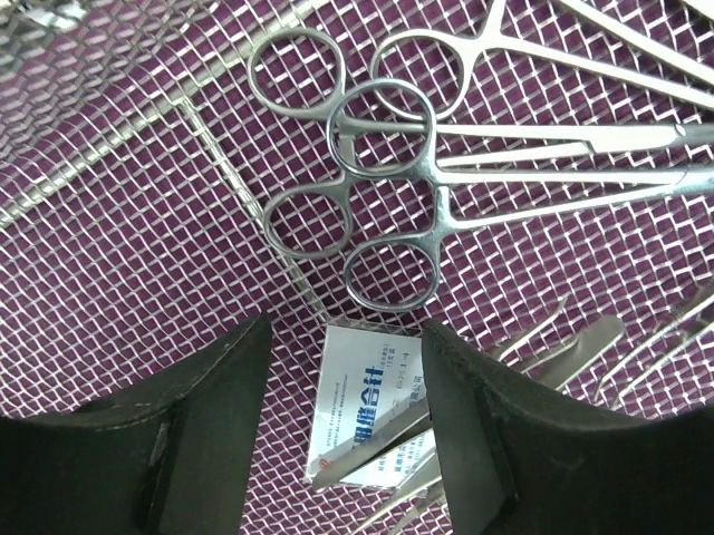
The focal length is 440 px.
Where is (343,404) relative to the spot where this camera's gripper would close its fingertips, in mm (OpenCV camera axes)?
(0, 31, 15)

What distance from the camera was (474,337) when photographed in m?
0.152

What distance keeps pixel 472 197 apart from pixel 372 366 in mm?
68

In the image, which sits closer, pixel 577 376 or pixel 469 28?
pixel 469 28

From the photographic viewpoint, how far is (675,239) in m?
0.136

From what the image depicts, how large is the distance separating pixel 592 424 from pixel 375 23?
0.111 metres

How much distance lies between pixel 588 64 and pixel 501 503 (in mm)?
112

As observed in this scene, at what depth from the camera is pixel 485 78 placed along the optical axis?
0.403ft

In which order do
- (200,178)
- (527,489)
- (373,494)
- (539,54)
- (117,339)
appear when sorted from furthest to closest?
(373,494) > (117,339) > (200,178) > (539,54) > (527,489)

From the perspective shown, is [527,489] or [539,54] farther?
[539,54]

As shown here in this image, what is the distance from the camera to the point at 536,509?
6.2cm

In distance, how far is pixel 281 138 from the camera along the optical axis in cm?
13.3

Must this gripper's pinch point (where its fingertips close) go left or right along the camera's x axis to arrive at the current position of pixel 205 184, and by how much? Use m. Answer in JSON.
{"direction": "left", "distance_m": 0.044}

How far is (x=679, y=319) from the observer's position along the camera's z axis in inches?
5.59

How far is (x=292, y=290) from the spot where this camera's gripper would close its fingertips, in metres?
0.021

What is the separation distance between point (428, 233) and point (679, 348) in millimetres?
95

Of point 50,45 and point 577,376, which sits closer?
point 50,45

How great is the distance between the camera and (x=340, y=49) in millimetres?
119

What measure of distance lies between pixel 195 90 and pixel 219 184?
0.093 feet

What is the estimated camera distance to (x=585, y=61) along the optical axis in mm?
117

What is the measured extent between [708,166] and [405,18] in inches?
3.84

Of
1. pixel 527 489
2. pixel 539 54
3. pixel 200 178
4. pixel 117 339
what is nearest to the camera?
pixel 527 489

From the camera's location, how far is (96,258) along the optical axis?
15.0 cm

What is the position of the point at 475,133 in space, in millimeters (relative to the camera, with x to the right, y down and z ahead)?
(36, -39, 125)

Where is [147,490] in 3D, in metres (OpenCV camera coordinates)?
(-0.029, 0.032, 0.063)

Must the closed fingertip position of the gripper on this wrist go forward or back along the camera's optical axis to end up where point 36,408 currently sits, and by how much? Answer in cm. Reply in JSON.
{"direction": "forward", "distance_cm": 2.5}

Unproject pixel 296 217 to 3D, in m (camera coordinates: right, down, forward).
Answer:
(-0.017, -0.017, 0.142)
